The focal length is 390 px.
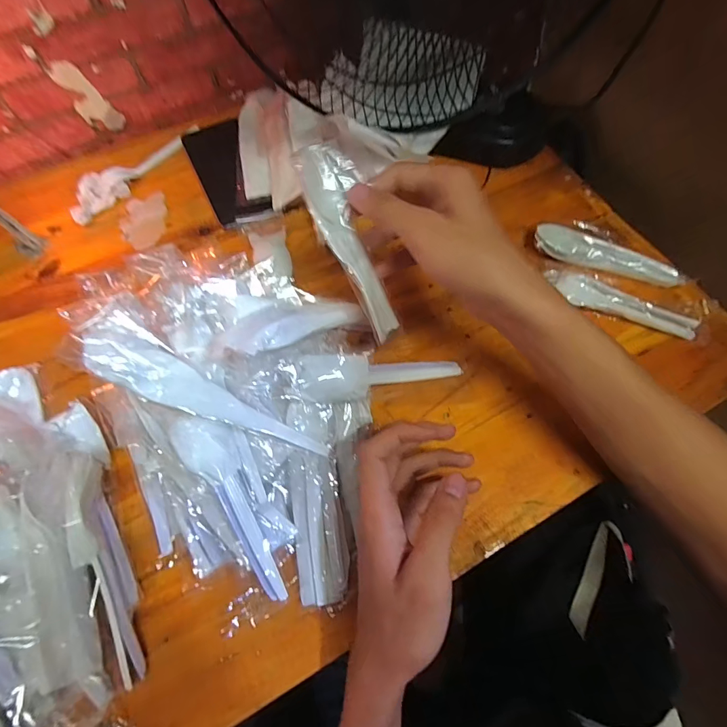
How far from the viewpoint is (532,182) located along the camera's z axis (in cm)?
44.9

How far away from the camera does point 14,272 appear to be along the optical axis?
15.84 inches

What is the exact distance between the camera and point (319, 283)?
0.40m

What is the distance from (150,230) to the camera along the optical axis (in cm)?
42.9

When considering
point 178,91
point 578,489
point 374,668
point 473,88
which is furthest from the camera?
point 178,91

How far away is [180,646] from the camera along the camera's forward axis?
27.2 cm

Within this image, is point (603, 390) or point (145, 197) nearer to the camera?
point (603, 390)

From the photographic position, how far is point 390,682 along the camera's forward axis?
22.4cm

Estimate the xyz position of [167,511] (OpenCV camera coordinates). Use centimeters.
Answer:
(-14.9, 11.3, 29.7)

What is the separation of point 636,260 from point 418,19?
1.786 feet

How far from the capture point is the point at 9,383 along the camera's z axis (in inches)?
13.06

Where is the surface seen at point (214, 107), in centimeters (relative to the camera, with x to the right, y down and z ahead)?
(-19.6, -33.6, 51.0)

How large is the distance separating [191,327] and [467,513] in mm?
256

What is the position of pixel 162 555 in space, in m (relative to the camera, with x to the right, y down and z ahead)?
(-0.152, 0.145, 0.293)

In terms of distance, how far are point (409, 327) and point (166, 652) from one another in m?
0.32

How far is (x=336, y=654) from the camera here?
0.27 metres

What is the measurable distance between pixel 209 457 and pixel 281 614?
12.4 centimetres

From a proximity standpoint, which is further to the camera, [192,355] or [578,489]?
[578,489]

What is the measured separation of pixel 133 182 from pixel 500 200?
0.42 metres

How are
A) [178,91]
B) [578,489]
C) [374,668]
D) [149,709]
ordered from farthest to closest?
[178,91], [578,489], [149,709], [374,668]

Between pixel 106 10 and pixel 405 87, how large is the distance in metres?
0.31

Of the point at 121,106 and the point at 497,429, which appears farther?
the point at 121,106

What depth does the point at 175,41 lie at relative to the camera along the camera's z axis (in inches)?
17.28
